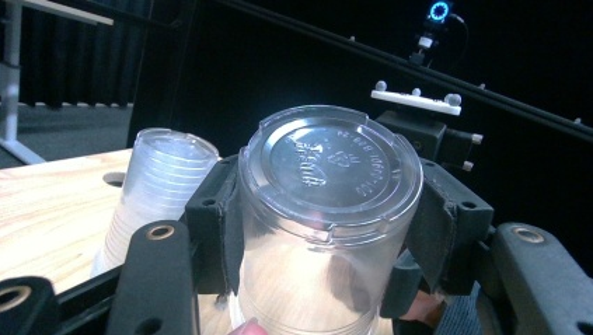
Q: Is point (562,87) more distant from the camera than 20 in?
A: Yes
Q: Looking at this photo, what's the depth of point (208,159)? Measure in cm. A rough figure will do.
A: Around 19 cm
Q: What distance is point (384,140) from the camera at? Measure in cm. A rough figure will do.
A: Around 9 cm
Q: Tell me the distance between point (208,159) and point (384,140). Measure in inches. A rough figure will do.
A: Around 5 in
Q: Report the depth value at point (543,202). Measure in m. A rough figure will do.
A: Around 0.78 m
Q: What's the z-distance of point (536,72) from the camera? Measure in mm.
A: Around 826 mm
